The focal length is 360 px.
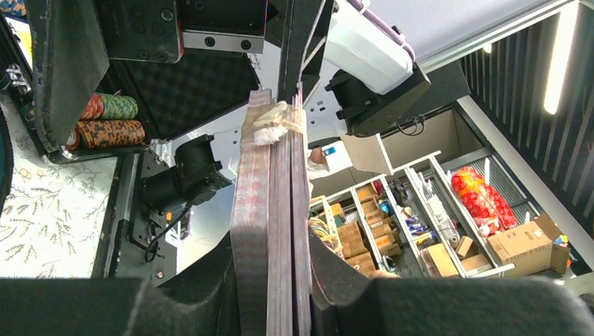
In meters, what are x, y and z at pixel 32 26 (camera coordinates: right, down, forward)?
(-0.100, -0.053, 0.129)

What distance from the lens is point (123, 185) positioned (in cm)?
52.9

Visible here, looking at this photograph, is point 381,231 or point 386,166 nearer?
point 386,166

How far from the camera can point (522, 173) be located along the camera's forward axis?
162.39 inches

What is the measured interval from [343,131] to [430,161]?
408.4 centimetres

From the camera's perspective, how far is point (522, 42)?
3600 mm

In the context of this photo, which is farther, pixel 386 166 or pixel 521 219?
pixel 521 219

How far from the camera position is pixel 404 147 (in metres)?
4.638

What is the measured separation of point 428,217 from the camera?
4003 mm

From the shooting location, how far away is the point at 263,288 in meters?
0.086

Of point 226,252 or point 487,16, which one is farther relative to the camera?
point 487,16

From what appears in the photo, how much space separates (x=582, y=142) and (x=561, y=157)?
359mm

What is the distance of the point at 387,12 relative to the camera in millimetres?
781

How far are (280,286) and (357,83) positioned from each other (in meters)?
0.440

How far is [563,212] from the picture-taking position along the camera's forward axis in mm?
3832

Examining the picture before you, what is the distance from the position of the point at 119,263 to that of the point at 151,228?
87mm

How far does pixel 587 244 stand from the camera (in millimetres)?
3644

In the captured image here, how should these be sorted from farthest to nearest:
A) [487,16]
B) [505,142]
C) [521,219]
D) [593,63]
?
1. [505,142]
2. [521,219]
3. [593,63]
4. [487,16]

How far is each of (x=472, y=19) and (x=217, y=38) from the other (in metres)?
0.826

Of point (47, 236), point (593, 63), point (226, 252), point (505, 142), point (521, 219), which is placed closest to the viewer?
point (226, 252)

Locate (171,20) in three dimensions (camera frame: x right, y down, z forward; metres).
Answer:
(-0.064, -0.075, 0.179)

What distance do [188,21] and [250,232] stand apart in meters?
0.158

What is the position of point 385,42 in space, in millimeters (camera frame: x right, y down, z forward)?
(95, -135, 388)
